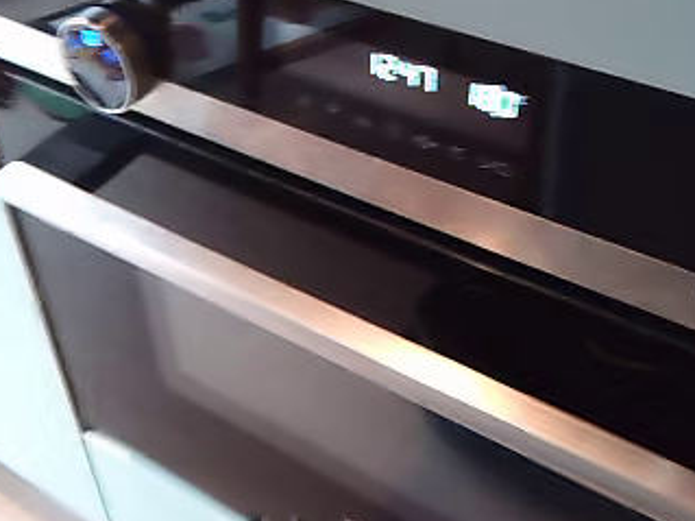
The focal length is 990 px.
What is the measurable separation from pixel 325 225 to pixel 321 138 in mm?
63

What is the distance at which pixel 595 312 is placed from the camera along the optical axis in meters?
0.519

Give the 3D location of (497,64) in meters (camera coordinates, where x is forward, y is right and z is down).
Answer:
(0.464, 0.067, -0.088)

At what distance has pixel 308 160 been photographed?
1.863ft

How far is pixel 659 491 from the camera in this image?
53.0 cm

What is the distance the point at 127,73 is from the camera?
1.898ft

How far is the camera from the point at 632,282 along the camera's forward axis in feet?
1.621

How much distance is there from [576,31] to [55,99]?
37.8 cm

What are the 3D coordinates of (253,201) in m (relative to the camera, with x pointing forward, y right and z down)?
(0.616, -0.058, -0.037)

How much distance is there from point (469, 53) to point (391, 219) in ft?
0.410

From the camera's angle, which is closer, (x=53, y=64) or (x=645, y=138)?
(x=645, y=138)

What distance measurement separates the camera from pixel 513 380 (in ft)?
1.893

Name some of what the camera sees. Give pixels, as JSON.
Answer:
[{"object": "oven", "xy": [469, 469]}]

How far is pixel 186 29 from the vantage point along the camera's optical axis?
55.9cm

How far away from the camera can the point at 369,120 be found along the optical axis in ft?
1.727

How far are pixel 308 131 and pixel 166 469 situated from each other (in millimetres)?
476
